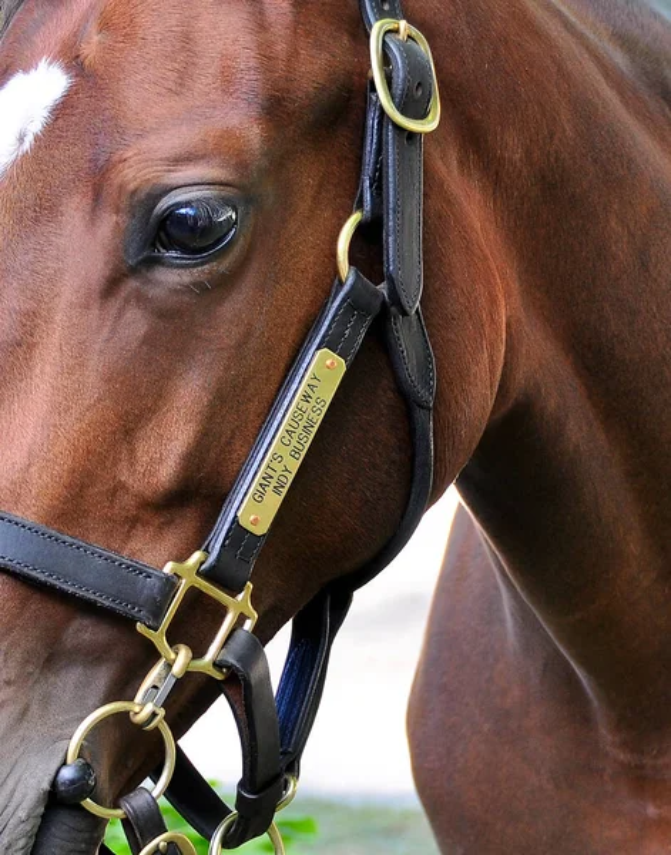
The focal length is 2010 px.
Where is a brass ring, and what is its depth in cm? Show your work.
Pixel: (96, 721)
Opposite edges: (94, 711), (155, 798)
Span in pixels = sqrt((155 - 94)^2 + (798 - 711)^2) = 106 px
Actual span: about 5.7 cm
Depth = focal length * actual span / span in pixels = 2010 * 5.7 / 106 = 108.1 cm
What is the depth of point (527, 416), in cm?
129.8
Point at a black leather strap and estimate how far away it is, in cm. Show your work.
Pixel: (324, 334)
Opposite edges: (212, 579), (361, 274)
Span in pixels = sqrt((361 - 212)^2 + (579 - 274)^2) = 339 px
Actual span: about 19.1 cm
Depth = focal length * actual span / span in pixels = 2010 * 19.1 / 339 = 113.2 cm
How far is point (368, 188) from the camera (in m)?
1.156
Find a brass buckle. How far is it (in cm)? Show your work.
Pixel: (215, 594)
Opposite edges: (197, 670), (205, 553)
Span in pixels = sqrt((205 - 197)^2 + (670 - 553)^2) = 117 px
Actual span: about 6.5 cm
Depth = focal length * actual span / span in pixels = 2010 * 6.5 / 117 = 111.7 cm
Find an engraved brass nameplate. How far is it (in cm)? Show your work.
Pixel: (292, 442)
Opposite edges: (248, 530), (335, 354)
Span in pixels = sqrt((335 - 248)^2 + (530 - 354)^2) = 196 px
Actual span: about 11.0 cm
Depth = focal length * actual span / span in pixels = 2010 * 11.0 / 196 = 112.8 cm
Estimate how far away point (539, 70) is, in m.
1.269
